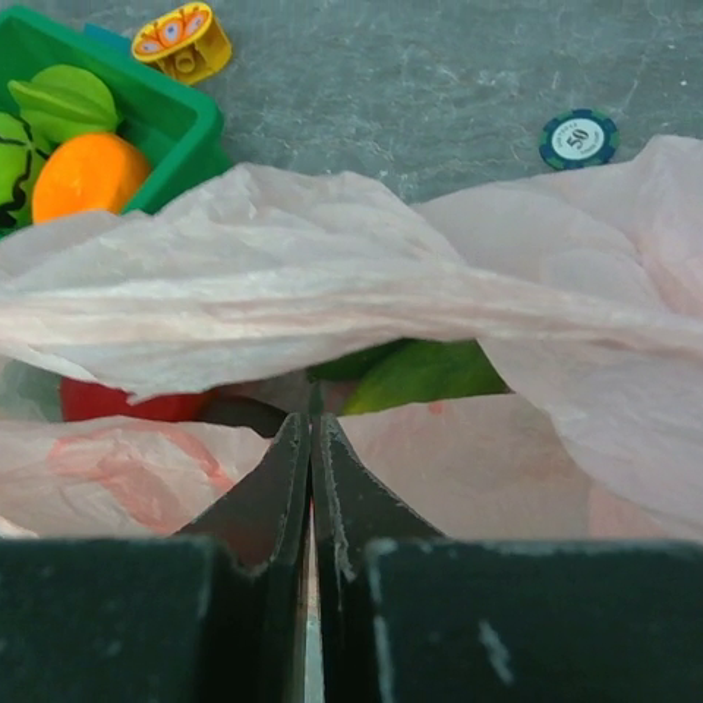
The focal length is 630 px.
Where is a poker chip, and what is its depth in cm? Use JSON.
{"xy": [582, 132], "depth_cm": 34.0}
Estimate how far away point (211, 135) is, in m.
0.354
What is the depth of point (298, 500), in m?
0.093
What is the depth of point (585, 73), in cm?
35.5
